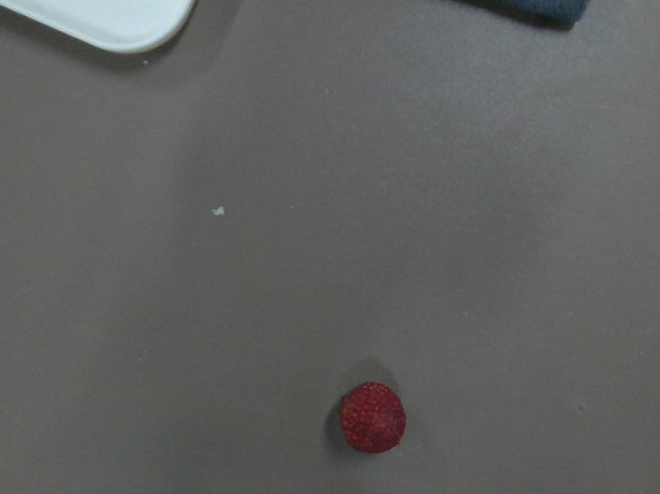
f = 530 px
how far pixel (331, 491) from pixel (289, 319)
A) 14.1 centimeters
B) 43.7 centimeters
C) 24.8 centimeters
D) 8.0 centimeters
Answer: D) 8.0 centimeters
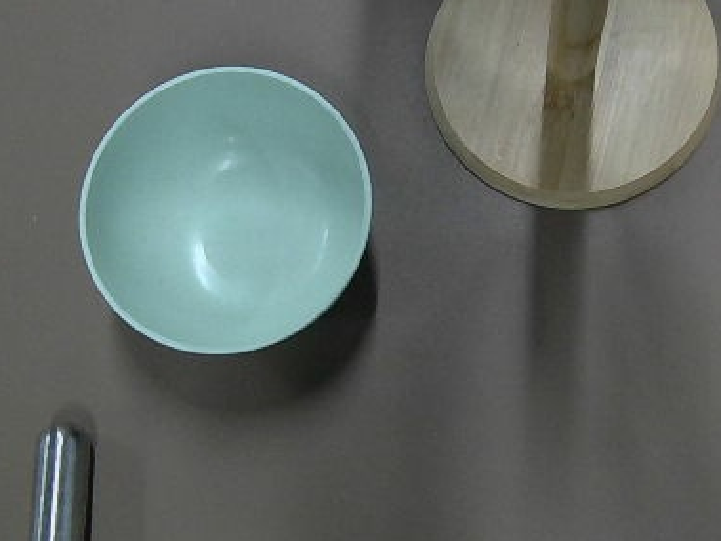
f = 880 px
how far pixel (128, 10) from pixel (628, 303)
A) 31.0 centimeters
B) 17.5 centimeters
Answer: A) 31.0 centimeters
